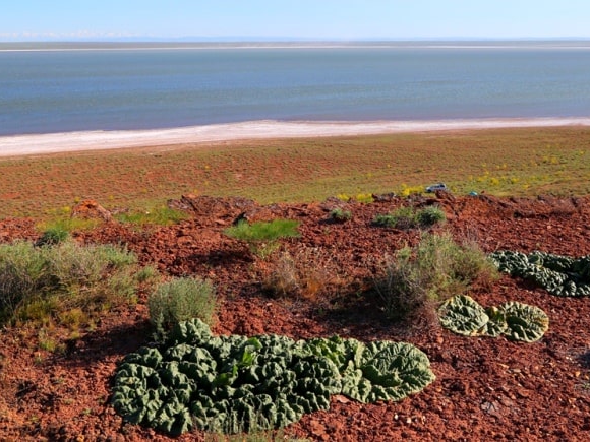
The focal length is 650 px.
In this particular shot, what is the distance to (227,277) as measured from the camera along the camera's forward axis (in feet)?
21.5

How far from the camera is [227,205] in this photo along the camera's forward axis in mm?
11022

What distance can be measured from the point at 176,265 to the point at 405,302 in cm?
252

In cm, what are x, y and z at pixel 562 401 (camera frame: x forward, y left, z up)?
(437, -183, -124)

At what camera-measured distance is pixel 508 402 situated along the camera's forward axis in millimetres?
4372

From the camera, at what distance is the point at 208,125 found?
38.5 metres

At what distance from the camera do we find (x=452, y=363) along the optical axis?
16.2 feet

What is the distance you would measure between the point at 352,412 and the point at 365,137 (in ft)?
91.3

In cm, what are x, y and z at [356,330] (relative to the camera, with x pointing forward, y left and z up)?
(546, -52, -92)

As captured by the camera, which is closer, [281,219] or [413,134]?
[281,219]

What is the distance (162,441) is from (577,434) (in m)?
2.57

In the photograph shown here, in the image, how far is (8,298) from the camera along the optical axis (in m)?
5.54

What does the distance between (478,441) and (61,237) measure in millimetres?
4828

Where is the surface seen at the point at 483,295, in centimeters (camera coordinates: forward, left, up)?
(607, -179, -70)

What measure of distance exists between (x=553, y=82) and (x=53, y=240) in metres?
74.2

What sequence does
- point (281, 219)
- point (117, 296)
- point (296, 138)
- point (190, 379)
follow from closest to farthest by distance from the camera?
point (190, 379) → point (117, 296) → point (281, 219) → point (296, 138)

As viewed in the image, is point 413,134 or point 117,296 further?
point 413,134

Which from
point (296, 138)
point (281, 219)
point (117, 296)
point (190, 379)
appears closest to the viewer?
point (190, 379)

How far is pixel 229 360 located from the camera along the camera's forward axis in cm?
462

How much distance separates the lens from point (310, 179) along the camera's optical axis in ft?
70.8

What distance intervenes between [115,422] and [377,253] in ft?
12.2

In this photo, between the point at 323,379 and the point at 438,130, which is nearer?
the point at 323,379

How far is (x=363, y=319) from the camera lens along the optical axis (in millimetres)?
5666
